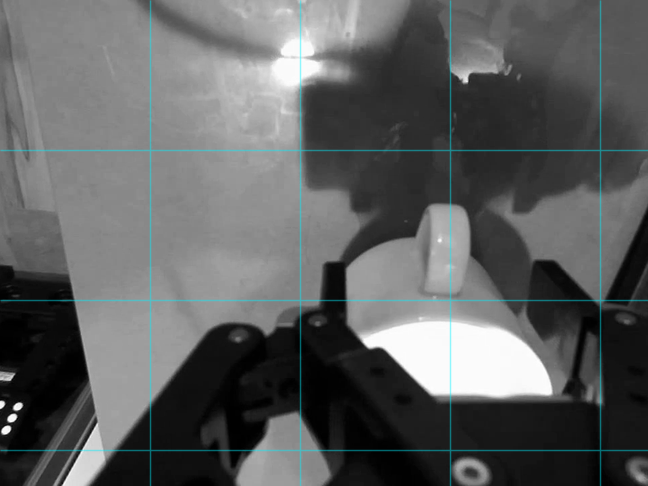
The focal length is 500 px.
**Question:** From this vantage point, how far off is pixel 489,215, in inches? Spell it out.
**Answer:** eight inches

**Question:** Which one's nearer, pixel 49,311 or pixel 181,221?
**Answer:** pixel 181,221

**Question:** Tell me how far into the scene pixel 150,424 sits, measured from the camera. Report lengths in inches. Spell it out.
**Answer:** four inches

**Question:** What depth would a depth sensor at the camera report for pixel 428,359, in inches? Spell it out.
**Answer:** six inches

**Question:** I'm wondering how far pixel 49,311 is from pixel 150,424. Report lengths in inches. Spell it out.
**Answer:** fifty-five inches

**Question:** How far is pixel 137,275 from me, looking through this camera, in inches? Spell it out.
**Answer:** ten inches

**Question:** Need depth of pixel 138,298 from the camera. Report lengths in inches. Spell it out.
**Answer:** ten inches

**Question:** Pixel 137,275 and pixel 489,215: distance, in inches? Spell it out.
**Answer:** seven inches

